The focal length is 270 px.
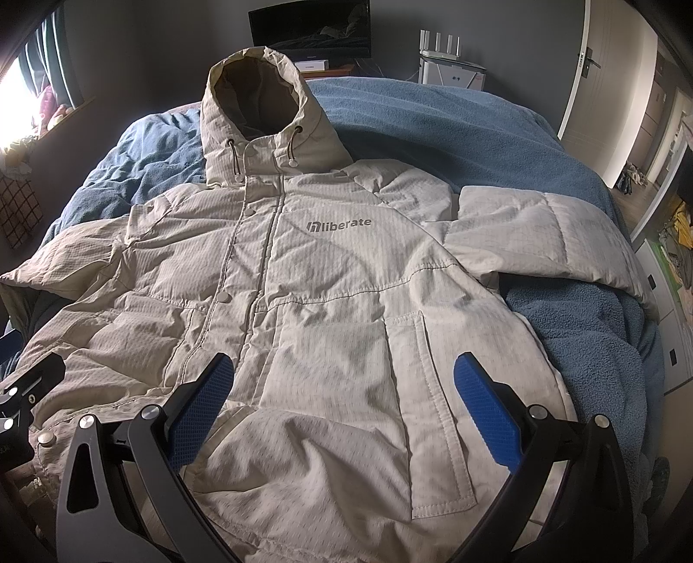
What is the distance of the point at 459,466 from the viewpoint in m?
0.120

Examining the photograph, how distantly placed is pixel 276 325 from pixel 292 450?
14.6 centimetres

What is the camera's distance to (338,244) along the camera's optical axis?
1.044 ft

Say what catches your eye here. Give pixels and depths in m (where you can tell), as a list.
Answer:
- cream hooded puffer jacket (302, 303): 0.274 m
- rumpled blue blanket (584, 346)

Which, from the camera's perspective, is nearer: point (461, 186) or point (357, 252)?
point (357, 252)

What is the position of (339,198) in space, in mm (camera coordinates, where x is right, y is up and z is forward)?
(-8, 118, 364)

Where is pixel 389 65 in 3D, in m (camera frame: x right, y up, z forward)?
(0.279, 1.372, 1.258)

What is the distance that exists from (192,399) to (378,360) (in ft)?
0.491

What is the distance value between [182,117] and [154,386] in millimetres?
878

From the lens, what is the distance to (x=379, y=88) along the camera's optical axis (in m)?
0.577

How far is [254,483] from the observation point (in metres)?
0.111

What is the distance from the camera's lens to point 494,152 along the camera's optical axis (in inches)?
16.14

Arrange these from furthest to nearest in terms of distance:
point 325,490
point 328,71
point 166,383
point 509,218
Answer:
1. point 328,71
2. point 509,218
3. point 166,383
4. point 325,490

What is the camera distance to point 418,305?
240mm

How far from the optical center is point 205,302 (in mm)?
288

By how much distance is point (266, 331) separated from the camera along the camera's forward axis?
0.838ft

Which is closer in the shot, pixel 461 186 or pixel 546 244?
pixel 546 244
